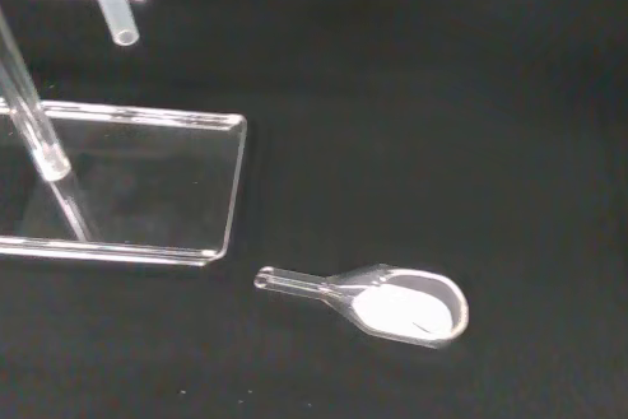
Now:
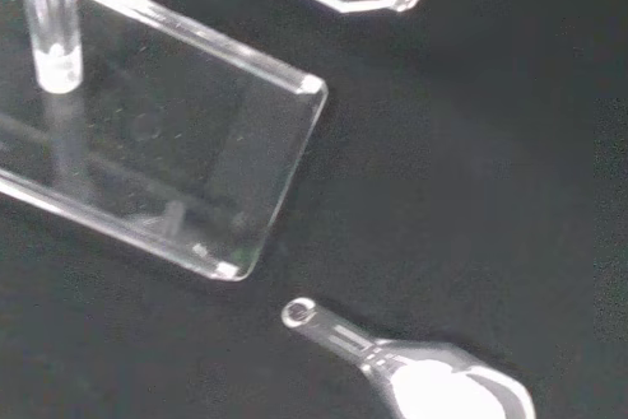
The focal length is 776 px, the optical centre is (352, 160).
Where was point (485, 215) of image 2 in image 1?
[390, 167]
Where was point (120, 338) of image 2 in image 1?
[142, 324]
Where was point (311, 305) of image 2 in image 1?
[271, 269]
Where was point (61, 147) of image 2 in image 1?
[68, 215]
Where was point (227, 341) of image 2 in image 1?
[219, 305]
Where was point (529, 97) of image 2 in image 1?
[402, 79]
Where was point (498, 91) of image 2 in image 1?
[377, 82]
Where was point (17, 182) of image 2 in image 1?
[44, 247]
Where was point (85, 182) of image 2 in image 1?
[91, 233]
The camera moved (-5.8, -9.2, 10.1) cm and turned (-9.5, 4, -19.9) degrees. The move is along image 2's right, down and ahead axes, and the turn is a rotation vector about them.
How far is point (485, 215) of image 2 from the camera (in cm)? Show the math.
In image 1: (390, 167)
Lens distortion: small
With the camera's turn undone = (390, 167) rotated by (9.5, -4, 19.9) degrees = (355, 43)
Shift in y = 43 − 215 = -172 px
Pixels from centre = 43 − 160 = -117 px
Depth = (focal length × move down − pixels from centre × move ahead) ÷ shift = (776 × (-9.2) − (-117) × 10.1) ÷ (-172) = (-7139.2 − (-1181.7)) ÷ (-172) = -5957.5 ÷ (-172) = 34.6 cm
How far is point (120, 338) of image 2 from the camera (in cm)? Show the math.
In image 1: (142, 324)
Lens distortion: small
With the camera's turn undone = (142, 324) rotated by (9.5, -4, 19.9) degrees = (65, 107)
Shift in y = 107 − 338 = -231 px
Pixels from centre = 107 − 160 = -53 px
Depth = (focal length × move down − pixels from centre × move ahead) ÷ shift = (776 × (-9.2) − (-53) × 10.1) ÷ (-231) = (-7139.2 − (-535.3)) ÷ (-231) = -6603.9 ÷ (-231) = 28.6 cm
